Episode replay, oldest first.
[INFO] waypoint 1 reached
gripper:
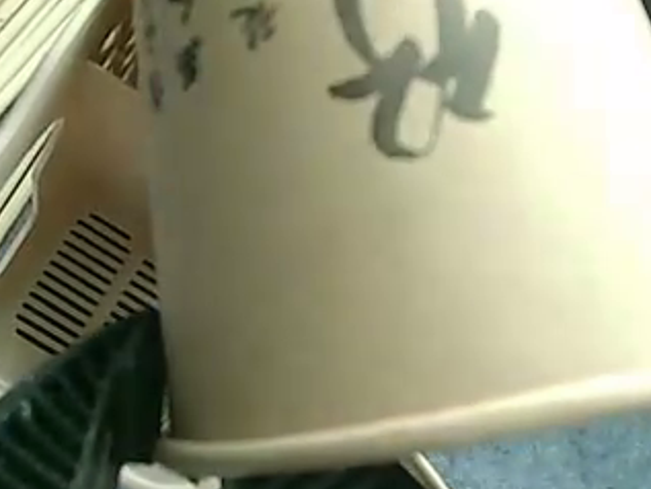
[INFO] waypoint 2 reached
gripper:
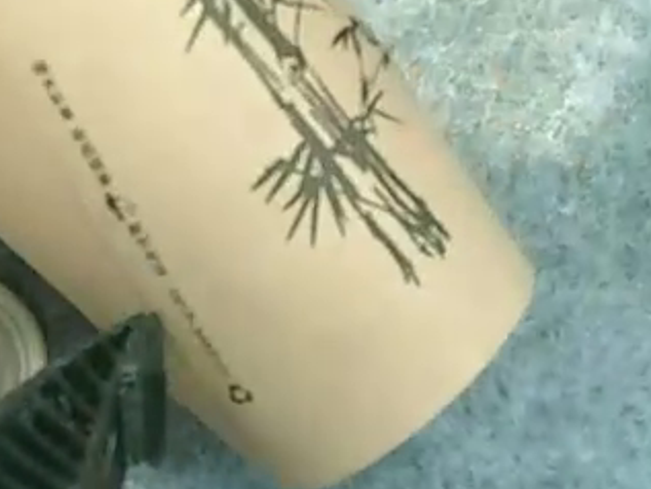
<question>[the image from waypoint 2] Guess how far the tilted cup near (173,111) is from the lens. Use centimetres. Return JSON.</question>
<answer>{"result_cm": 10.6}</answer>
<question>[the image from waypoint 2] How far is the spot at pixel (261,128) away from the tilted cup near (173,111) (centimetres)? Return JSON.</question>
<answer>{"result_cm": 1.1}</answer>
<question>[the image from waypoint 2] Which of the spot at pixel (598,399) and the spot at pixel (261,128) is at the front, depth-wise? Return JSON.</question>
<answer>{"result": "spot at pixel (261,128)"}</answer>
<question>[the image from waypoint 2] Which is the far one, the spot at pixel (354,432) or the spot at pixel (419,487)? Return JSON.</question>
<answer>{"result": "spot at pixel (419,487)"}</answer>
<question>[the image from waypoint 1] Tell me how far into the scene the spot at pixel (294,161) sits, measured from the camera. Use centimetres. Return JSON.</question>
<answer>{"result_cm": 9.2}</answer>
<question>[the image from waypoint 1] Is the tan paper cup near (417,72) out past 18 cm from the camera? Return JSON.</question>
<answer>{"result": false}</answer>
